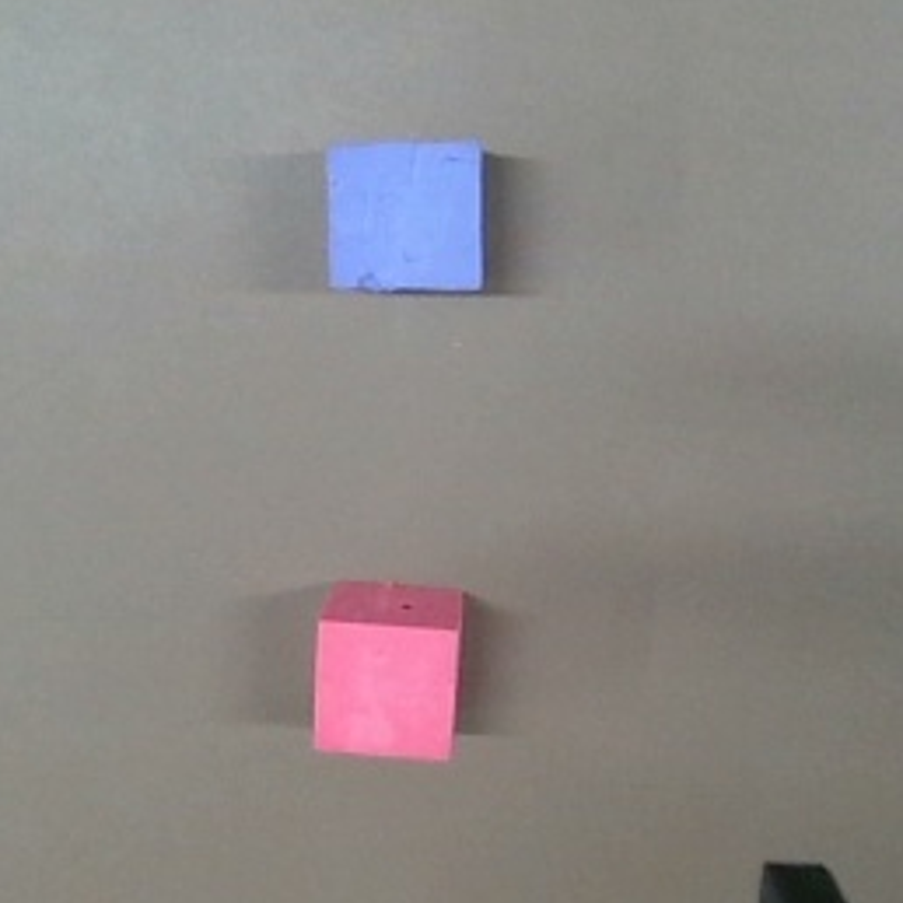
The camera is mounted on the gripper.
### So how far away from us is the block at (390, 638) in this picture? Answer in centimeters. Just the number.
57.7

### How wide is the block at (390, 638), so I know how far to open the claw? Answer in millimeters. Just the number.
60

